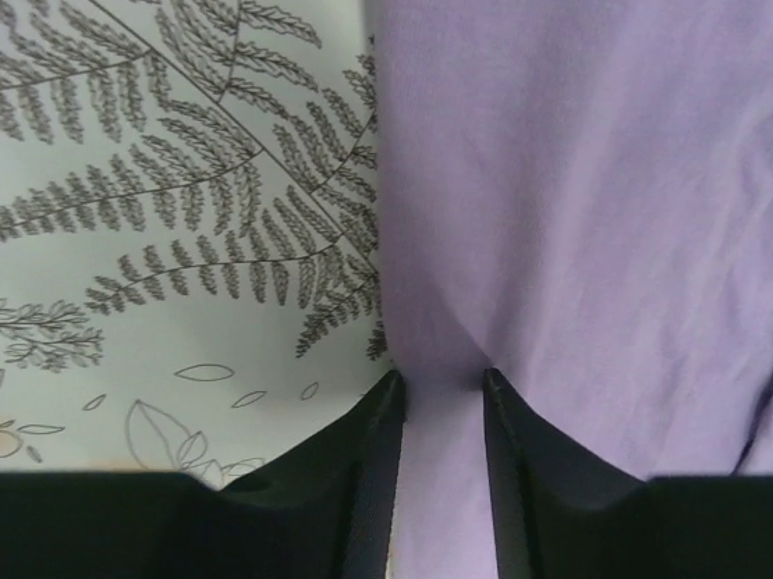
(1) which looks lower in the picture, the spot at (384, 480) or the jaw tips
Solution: the spot at (384, 480)
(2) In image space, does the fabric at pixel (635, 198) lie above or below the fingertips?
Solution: above
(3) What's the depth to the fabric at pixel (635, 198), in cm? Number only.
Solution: 14
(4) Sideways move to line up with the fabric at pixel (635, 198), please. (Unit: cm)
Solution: right 5
